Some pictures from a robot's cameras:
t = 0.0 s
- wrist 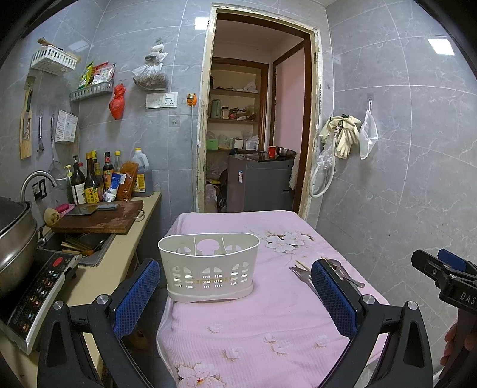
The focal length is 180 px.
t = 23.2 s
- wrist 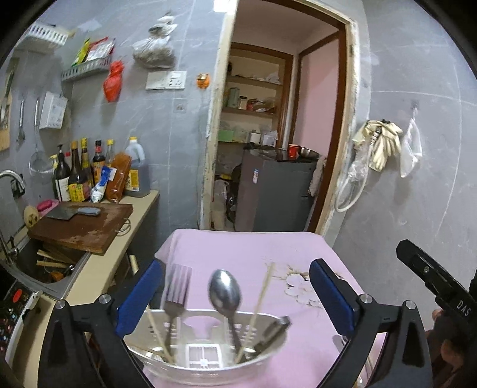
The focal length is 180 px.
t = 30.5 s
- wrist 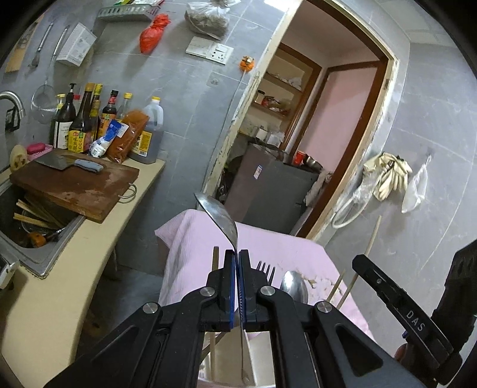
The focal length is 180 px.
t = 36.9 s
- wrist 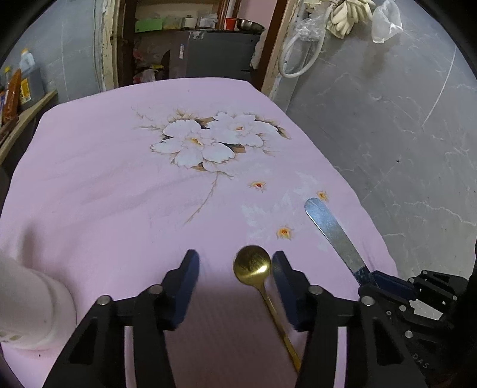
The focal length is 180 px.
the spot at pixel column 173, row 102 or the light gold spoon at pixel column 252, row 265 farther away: spot at pixel column 173, row 102
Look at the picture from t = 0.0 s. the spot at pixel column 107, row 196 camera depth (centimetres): 73.9
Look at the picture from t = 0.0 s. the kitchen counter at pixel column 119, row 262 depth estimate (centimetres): 39.7
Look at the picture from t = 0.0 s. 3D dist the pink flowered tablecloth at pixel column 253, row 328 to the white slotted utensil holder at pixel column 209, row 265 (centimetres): 14.3
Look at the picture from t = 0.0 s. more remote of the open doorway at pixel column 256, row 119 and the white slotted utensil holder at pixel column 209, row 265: open doorway
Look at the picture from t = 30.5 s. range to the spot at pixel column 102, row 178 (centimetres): 37.8
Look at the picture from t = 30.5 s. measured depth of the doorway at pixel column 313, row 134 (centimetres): 161.8
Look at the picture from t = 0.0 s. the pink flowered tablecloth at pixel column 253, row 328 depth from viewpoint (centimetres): 27.8
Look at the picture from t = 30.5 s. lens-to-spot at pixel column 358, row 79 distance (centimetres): 101.7
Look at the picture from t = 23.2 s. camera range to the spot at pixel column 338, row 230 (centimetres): 104.7
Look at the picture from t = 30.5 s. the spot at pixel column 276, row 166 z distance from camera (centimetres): 119.7
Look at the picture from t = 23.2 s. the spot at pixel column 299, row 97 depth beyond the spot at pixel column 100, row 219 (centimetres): 115.2
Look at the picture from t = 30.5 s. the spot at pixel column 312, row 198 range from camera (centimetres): 130.8
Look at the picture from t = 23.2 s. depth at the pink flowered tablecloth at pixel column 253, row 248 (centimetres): 50.7
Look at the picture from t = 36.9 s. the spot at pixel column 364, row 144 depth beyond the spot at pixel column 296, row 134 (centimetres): 25.6
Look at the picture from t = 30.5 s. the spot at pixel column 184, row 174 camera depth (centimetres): 76.9
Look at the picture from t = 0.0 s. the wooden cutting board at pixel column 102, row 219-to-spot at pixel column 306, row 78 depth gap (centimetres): 44.1
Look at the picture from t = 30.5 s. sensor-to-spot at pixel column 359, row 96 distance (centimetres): 102.2
